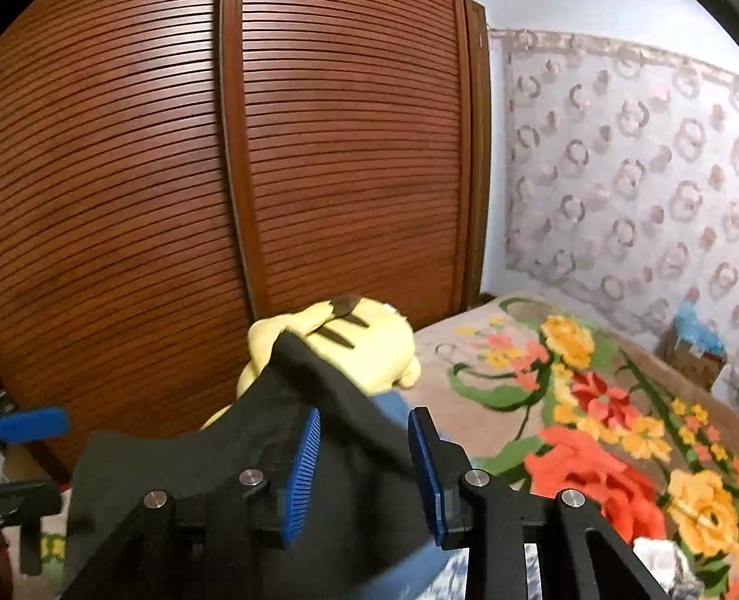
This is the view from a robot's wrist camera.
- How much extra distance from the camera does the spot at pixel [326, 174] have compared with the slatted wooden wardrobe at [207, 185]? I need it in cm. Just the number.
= 15.5
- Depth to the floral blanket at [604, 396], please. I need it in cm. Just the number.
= 67.5
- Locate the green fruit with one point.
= not found
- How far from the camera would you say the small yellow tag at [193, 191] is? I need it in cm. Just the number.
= not visible
